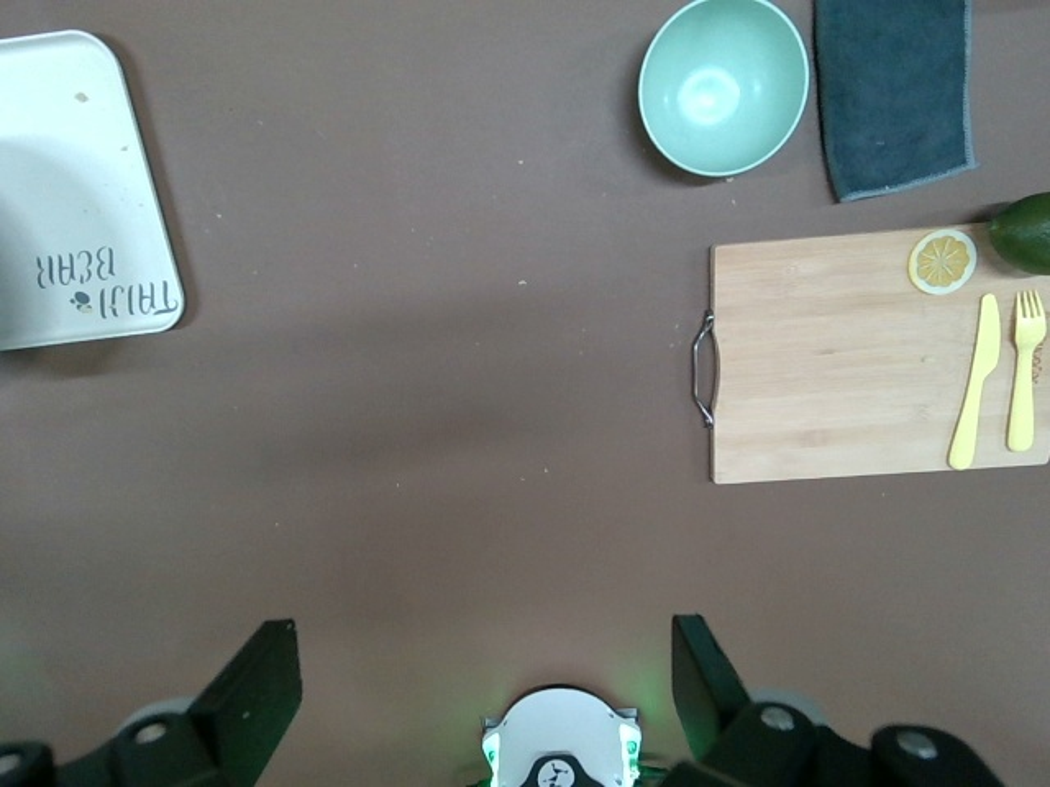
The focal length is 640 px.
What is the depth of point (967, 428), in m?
0.61
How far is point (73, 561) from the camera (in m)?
0.71
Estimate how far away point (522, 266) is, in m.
0.60
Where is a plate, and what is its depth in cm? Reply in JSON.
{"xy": [89, 271], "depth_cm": 61.2}
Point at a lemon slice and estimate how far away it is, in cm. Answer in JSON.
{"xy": [942, 261], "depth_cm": 56.9}
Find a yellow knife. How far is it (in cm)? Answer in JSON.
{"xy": [986, 351], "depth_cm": 59.2}
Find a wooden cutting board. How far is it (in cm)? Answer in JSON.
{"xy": [844, 364], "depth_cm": 60.3}
